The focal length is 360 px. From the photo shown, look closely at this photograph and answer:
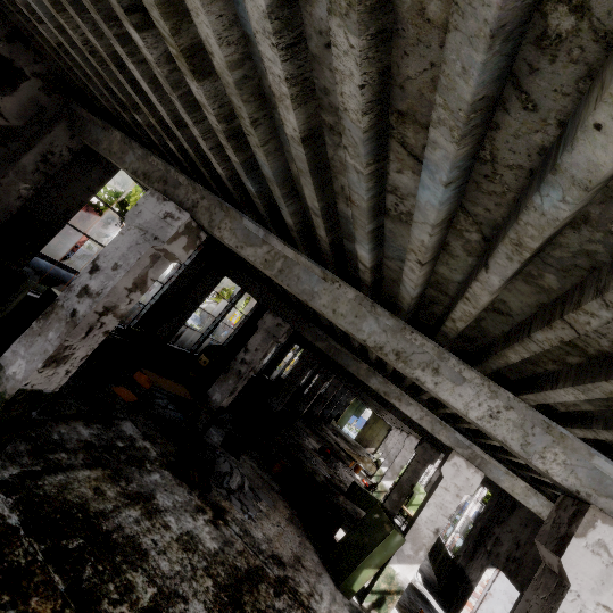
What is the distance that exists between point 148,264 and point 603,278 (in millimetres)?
4798

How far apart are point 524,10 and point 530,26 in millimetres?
92

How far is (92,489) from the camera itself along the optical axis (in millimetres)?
5582

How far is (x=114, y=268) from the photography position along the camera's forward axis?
475 centimetres

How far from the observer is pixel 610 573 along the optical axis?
3.01 metres

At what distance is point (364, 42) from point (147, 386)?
8093 millimetres

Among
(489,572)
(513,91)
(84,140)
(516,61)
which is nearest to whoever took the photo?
(516,61)

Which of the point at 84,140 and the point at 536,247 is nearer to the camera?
the point at 536,247

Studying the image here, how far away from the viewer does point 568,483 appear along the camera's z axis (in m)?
3.33

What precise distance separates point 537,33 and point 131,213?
4.97m

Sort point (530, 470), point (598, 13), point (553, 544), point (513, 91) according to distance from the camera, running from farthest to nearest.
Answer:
point (530, 470) → point (553, 544) → point (513, 91) → point (598, 13)

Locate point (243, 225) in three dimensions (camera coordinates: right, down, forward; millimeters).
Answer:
(-797, -1042, 4615)

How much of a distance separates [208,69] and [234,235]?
2174mm

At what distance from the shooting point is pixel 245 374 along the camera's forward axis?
10.3 metres

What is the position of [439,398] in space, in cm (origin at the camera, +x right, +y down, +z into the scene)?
(140, 96, 385)

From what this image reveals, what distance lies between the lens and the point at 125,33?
120 inches

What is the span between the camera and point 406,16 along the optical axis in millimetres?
1384

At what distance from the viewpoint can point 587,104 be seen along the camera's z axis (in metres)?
1.15

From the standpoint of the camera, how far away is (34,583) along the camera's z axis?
3842mm

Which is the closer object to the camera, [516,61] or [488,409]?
[516,61]

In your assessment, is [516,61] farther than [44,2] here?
No

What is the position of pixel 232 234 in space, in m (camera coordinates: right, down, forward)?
(-0.95, -0.94, 4.68)

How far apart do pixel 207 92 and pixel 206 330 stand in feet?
39.3
